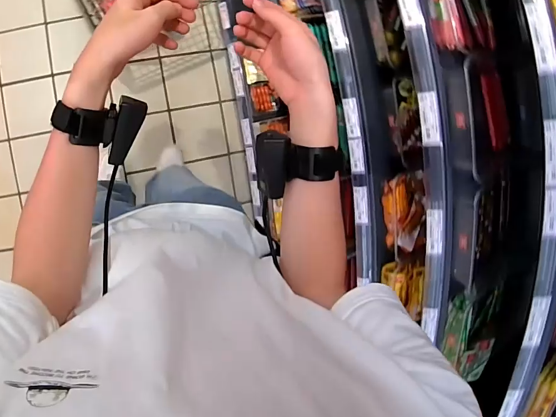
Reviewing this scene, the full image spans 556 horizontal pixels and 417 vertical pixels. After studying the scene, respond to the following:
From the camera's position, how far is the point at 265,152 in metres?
0.394

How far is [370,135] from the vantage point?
914 mm

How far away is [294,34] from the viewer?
0.366m

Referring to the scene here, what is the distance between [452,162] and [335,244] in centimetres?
42.0

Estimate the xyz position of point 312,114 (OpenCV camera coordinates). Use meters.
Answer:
(0.038, -0.094, 0.390)

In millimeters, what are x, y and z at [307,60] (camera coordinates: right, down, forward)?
(35, -146, 372)

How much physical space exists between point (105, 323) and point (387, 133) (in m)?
0.825

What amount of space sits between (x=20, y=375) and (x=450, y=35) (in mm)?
773

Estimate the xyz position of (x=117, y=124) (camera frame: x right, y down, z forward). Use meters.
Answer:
(-0.157, -0.082, 0.352)

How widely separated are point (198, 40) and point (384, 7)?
772mm

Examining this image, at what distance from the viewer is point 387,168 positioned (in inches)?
37.64

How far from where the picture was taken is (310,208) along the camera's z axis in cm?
41.3

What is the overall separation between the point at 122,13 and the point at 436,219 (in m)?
0.673

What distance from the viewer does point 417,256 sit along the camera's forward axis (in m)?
1.008

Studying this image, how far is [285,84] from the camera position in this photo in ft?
1.315

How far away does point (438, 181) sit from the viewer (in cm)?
72.3

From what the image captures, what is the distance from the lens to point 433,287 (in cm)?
78.5
